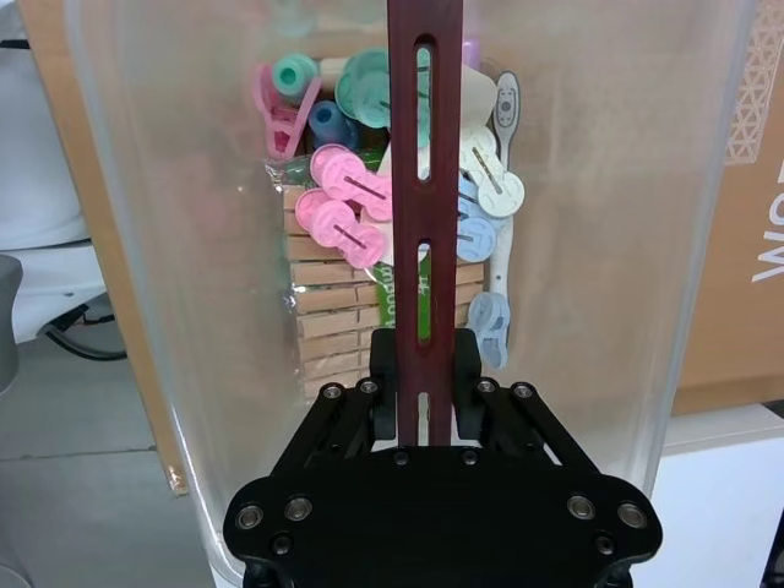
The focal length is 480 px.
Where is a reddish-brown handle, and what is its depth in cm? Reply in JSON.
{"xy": [431, 23], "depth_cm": 13.4}
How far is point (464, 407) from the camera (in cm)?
15.5
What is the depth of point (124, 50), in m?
0.263
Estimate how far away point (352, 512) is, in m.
0.108
